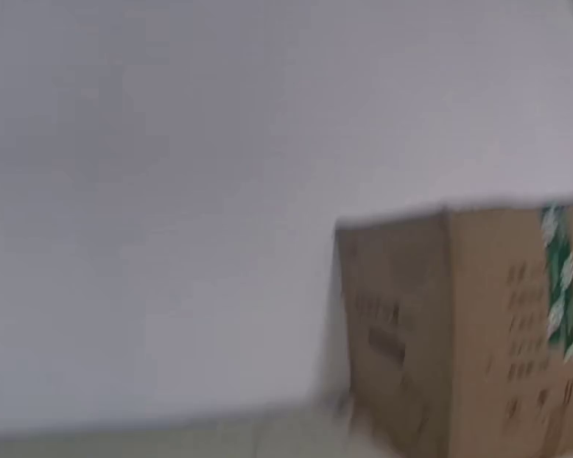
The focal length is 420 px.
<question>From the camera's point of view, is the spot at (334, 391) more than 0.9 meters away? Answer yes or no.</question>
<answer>Yes</answer>
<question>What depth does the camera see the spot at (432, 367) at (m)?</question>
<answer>0.769</answer>
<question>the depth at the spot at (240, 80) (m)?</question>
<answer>1.263</answer>
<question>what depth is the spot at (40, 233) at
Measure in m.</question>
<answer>1.105</answer>
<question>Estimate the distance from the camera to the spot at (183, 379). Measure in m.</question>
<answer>1.175</answer>
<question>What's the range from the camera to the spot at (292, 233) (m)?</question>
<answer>1.273</answer>
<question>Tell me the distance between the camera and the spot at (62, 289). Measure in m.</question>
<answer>1.111</answer>
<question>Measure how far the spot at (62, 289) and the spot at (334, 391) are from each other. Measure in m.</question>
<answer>0.908</answer>
